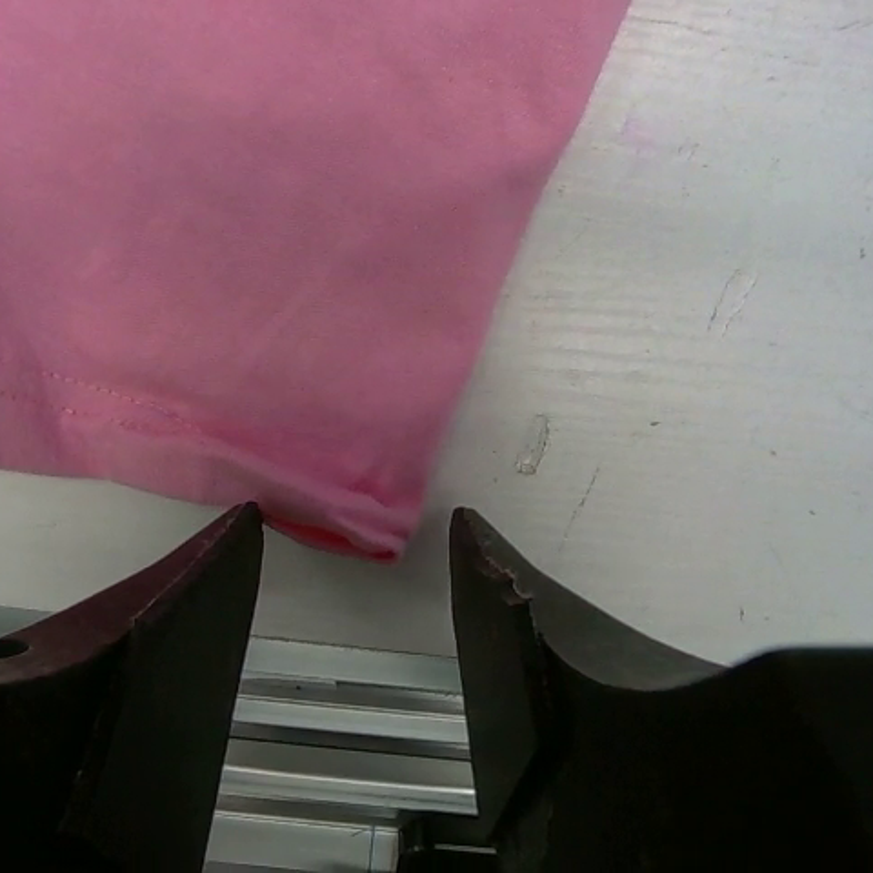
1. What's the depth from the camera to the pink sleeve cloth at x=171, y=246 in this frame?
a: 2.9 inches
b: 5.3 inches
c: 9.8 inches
b: 5.3 inches
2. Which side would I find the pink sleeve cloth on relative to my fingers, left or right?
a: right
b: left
b: left
